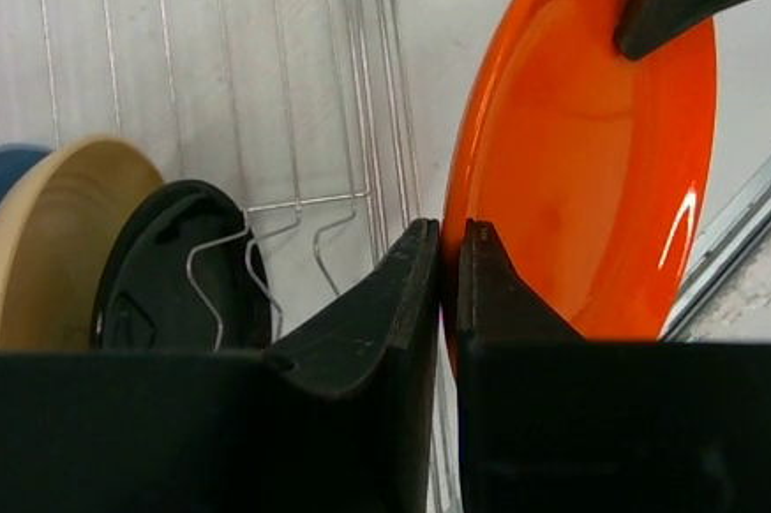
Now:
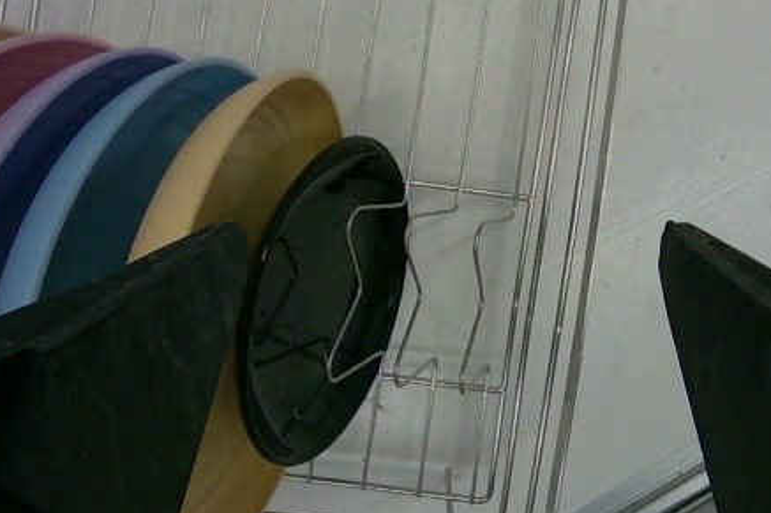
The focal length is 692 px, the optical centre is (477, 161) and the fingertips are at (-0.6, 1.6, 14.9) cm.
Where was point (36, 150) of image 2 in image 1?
out of view
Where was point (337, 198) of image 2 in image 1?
[173, 245]
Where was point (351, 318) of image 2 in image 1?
[219, 352]
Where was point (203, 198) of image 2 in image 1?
[6, 287]
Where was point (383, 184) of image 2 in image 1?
[224, 217]
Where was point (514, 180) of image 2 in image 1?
[348, 181]
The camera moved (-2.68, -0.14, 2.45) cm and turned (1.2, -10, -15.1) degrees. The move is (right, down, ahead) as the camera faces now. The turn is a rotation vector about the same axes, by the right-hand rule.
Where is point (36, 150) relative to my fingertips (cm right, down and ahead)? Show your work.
Same point in image 1: out of view, so can't triangulate
Depth ~ 20.8 cm
Right of the camera ~ -13.5 cm
Down from the camera ~ -0.3 cm
Offset = (right, down, depth) - fingertips = (-13.5, -0.3, 20.8) - (-0.6, 1.6, 14.9) = (-12.9, -1.9, 5.9) cm
Between the fingers? no
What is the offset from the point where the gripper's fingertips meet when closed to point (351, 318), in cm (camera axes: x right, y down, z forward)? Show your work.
Same point in image 1: (219, 352)
Lens distortion: small
With the camera's turn undone = (219, 352) rotated by (-1.2, 10, 15.1) degrees = (307, 302)
Shift in x = 307 - 351 = -44 px
Pixels from centre = 307 - 477 = -170 px
Depth = (focal length * move right - pixels from centre * move ahead) / shift = (692 * (-2.68) - (-170) * 2.45) / (-44) = (-1854.56 - (-416.5)) / (-44) = -1438.06 / (-44) = 32.7 cm
Right of the camera = (x - centre x) * depth / focal length = (351 - 477) * 32.7 / 692 = -6.0 cm
Down from the camera = (y - centre y) * depth / focal length = (318 - 161) * 32.7 / 692 = 7.4 cm
Offset = (right, down, depth) - fingertips = (-6.0, 7.4, 32.7) - (-0.6, 1.6, 14.9) = (-5.4, 5.8, 17.8) cm
Between the fingers? no
